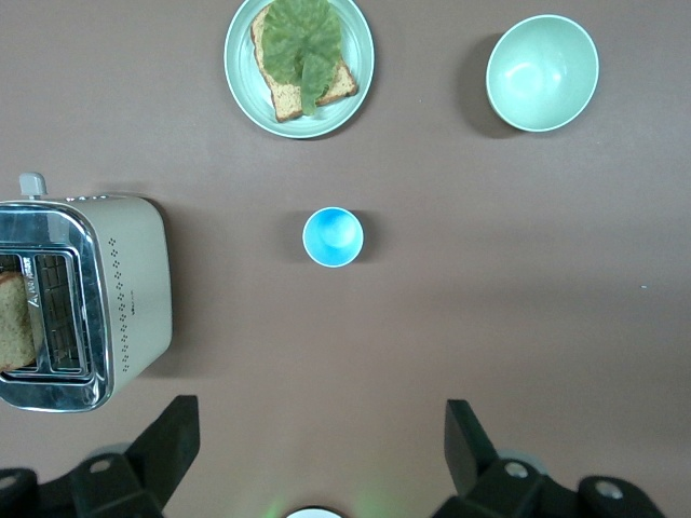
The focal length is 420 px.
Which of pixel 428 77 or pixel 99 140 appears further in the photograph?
pixel 99 140

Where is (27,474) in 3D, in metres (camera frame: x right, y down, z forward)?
(-0.078, 0.051, 0.101)

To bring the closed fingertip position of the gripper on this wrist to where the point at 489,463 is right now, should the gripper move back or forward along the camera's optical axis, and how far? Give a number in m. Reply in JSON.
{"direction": "back", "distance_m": 0.051}

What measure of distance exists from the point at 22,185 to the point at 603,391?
850mm

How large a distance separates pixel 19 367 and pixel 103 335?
4.09 inches

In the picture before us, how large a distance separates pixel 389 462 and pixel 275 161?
20.18 inches

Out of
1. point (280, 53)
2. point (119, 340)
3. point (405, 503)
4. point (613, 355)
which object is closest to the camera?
point (119, 340)

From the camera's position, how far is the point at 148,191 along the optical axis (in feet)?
2.024

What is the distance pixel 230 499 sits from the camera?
71.7 centimetres

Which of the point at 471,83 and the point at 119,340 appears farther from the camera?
the point at 471,83

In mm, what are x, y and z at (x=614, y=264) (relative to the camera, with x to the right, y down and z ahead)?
(387, 2, 605)

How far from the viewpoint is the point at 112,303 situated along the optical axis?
1.591 ft

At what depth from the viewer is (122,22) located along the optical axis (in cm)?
57.0

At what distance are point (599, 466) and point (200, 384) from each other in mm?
660

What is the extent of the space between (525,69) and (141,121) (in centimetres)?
53.5

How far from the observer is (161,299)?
0.601m

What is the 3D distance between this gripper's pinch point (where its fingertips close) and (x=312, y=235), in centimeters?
43.1

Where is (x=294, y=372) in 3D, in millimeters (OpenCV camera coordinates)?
(-87, 173, 664)

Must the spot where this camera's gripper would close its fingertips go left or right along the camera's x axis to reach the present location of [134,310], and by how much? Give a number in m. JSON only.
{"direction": "left", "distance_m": 0.263}

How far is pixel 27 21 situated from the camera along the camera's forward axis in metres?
0.576

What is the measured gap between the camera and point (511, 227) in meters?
0.602

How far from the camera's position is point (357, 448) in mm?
685

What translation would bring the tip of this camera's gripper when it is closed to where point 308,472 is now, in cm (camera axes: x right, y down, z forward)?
(-5.8, 28.8, 53.5)

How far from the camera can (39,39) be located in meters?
0.580

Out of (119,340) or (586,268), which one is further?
(586,268)

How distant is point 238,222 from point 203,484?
1.500 feet

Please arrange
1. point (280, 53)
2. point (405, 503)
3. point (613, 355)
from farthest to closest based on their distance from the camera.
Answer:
point (405, 503) → point (613, 355) → point (280, 53)
